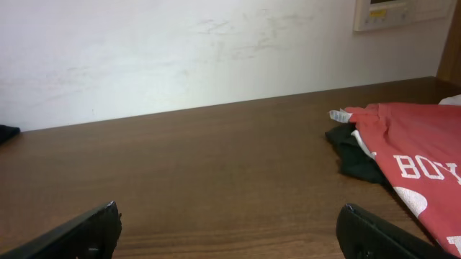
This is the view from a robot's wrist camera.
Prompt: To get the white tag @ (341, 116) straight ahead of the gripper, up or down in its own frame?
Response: The gripper should go down.

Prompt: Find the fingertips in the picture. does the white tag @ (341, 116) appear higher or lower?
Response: In the picture, the white tag @ (341, 116) appears higher than the fingertips.

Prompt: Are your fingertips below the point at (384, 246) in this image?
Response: No.

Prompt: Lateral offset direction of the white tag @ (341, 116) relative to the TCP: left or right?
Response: Easy: right.

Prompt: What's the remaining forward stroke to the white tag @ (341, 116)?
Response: 348 millimeters along the approach axis.

